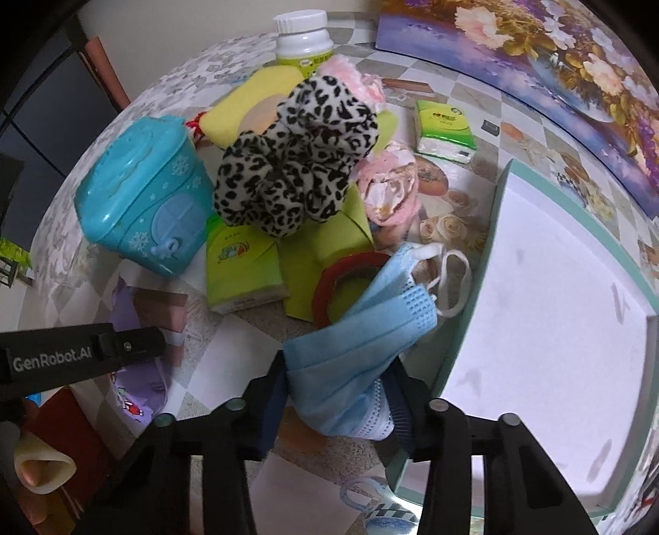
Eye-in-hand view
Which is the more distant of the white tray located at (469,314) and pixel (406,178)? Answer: pixel (406,178)
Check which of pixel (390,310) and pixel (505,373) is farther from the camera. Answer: pixel (505,373)
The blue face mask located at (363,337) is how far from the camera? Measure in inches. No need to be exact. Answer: about 4 inches
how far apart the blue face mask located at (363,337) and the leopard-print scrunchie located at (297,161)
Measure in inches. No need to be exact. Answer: about 4 inches
